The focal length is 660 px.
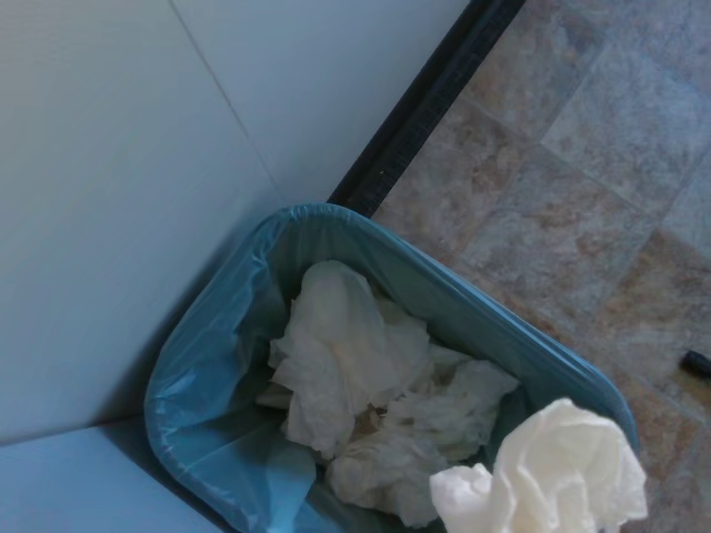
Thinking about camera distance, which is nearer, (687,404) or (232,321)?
(232,321)

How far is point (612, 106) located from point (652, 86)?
6.5 centimetres

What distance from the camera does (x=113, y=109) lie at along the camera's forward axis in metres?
0.326

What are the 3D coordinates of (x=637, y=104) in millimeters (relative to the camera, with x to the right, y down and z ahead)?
(384, -234, 948)

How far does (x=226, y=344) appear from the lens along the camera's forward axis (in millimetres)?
592

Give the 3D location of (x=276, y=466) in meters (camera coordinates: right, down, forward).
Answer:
(-0.083, 0.185, 0.630)

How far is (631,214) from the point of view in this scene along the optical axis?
924 millimetres

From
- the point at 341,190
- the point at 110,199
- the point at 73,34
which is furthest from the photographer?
the point at 341,190

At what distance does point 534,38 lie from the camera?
962 mm

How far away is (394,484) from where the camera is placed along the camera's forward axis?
0.711m

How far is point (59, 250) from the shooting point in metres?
0.357

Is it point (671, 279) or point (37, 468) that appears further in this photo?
point (671, 279)

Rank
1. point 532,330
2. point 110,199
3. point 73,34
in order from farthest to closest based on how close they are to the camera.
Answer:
point 532,330 → point 110,199 → point 73,34

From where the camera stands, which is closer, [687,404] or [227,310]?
[227,310]

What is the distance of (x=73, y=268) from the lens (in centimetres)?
38.1

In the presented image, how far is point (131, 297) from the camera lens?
47.4 centimetres

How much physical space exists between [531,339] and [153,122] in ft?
1.089

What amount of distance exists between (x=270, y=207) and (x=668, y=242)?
58.1cm

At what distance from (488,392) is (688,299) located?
14.71 inches

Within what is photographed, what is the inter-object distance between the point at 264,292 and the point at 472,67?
20.48 inches

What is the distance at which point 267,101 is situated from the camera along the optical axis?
0.479 metres

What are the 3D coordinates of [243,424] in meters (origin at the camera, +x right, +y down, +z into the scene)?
(-0.124, 0.159, 0.687)

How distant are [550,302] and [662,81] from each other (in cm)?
35.8
